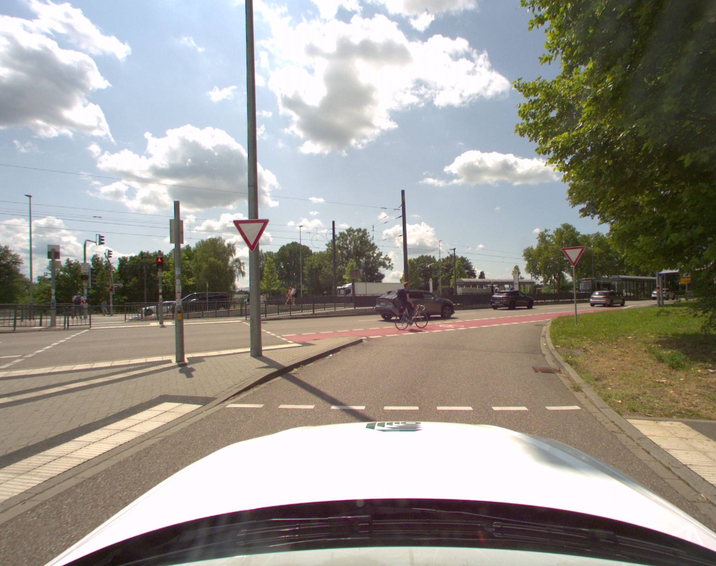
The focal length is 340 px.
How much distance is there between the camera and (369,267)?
72631 mm

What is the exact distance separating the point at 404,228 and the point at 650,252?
723 inches

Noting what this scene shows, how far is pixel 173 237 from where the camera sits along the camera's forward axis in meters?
8.04

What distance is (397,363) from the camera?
7328mm

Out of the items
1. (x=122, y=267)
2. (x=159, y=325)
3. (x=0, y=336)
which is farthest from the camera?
(x=122, y=267)

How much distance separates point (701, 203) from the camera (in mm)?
5909

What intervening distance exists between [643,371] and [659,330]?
4874 mm

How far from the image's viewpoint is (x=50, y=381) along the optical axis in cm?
647

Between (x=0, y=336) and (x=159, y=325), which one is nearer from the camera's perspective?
(x=0, y=336)

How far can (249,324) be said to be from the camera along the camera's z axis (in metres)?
17.0

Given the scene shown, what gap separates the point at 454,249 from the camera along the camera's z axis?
27129mm

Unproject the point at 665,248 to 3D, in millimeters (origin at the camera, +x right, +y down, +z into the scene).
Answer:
(6788, -749, 6853)

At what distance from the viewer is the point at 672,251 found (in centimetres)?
688

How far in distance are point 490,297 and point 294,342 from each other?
19.6 m

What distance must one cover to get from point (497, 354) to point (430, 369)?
7.72 ft

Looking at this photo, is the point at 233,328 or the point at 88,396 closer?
the point at 88,396

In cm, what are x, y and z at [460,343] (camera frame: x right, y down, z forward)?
(308, 178, 976)

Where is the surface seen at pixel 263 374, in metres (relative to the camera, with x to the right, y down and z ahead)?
(-1.68, 1.62, 6.18)

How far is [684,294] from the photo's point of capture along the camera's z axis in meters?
6.39

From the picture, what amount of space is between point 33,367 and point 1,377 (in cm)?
86

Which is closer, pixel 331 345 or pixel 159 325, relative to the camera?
pixel 331 345

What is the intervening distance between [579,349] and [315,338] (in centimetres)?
773

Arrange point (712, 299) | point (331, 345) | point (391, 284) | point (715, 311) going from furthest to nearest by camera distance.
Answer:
1. point (391, 284)
2. point (331, 345)
3. point (712, 299)
4. point (715, 311)
